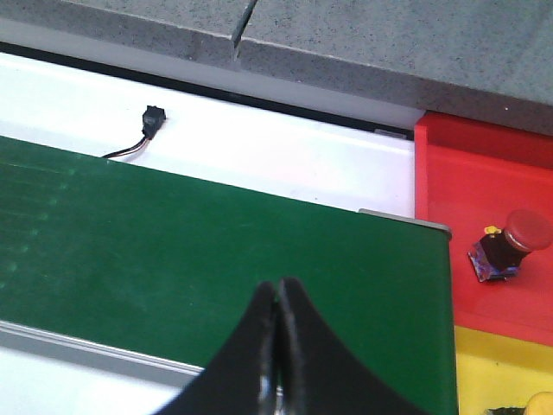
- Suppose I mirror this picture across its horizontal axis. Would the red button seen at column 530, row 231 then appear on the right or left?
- right
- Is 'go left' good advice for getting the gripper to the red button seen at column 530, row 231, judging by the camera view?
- no
